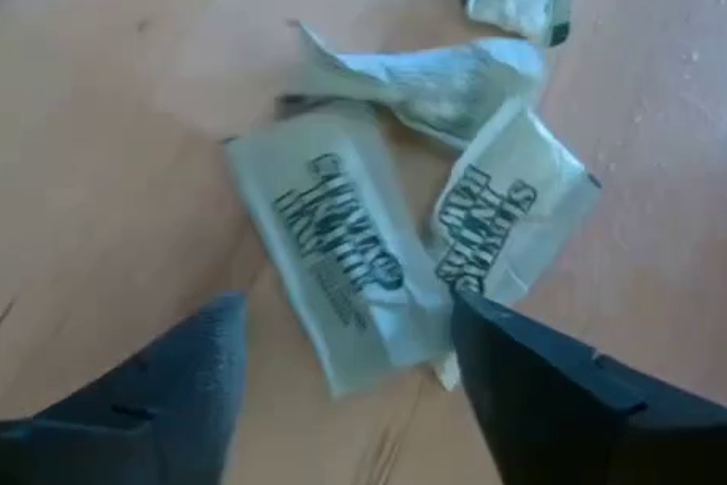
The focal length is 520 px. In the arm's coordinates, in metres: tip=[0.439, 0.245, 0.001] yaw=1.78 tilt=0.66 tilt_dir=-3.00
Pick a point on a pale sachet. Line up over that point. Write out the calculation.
Pale sachet: pixel (315, 175)
Where the gripper would land: (356, 309)
Offset right in the picture: about -0.009 m
Offset up in the picture: about 0.031 m
Picture right, in the arm's axes = (cos(yaw), sin(yaw)) = (cos(1.78), sin(1.78)) = (-0.208, 0.978)
Picture up, in the arm's axes = (-sin(yaw), cos(yaw)) = (-0.978, -0.208)
Move = offset right * picture right + offset up * picture up = -0.009 * (-0.208, 0.978) + 0.031 * (-0.978, -0.208) = (-0.028, -0.015) m
New position = tip + move = (0.439, 0.245) + (-0.028, -0.015) = (0.411, 0.230) m
Length of the move = sqrt((-0.028)^2 + (-0.015)^2) = 0.032 m
Lined up already (within 0.02 m)? 0.032 >= 0.02, so no
